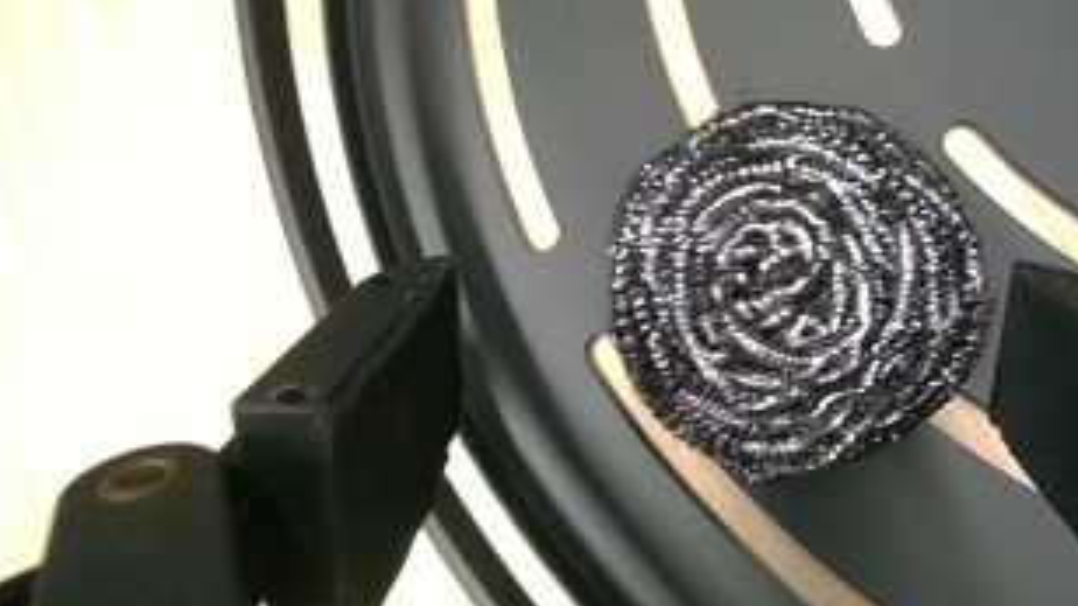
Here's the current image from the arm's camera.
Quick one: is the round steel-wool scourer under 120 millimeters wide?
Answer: yes
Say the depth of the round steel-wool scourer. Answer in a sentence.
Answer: The depth is 109 millimeters.
